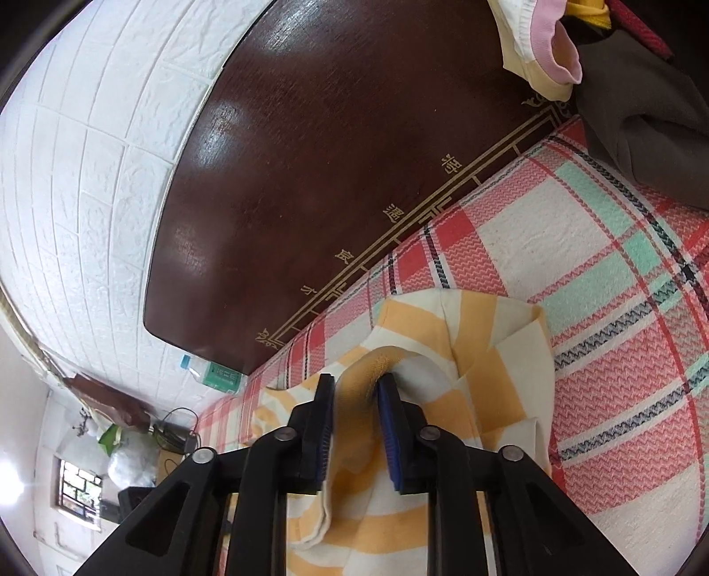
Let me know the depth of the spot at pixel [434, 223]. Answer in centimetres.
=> 24.6 centimetres
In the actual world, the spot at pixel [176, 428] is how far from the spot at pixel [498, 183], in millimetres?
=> 1602 millimetres
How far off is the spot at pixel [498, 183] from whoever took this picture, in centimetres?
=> 19.5 centimetres
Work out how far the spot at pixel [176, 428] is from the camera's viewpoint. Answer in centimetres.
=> 112.9 centimetres
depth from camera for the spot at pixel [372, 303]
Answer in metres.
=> 0.275 metres
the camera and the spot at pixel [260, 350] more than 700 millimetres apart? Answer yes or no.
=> no
